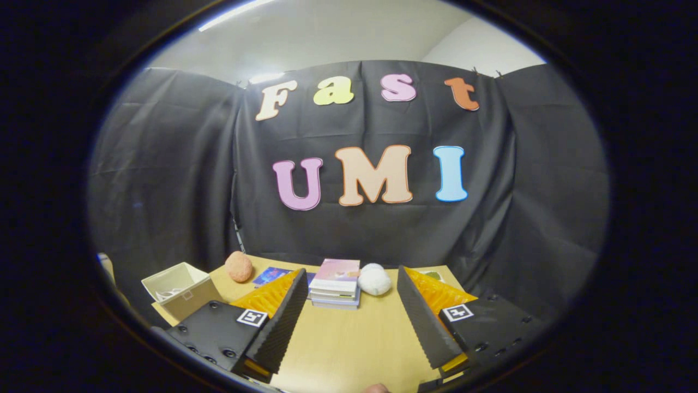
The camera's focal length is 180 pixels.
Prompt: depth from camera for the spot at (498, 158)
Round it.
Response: 72 centimeters

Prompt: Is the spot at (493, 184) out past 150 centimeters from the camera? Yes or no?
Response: no

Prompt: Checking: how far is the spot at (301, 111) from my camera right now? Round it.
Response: 90 centimeters

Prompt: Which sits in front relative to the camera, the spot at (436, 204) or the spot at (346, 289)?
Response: the spot at (346, 289)

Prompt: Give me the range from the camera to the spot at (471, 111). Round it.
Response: 74 centimeters

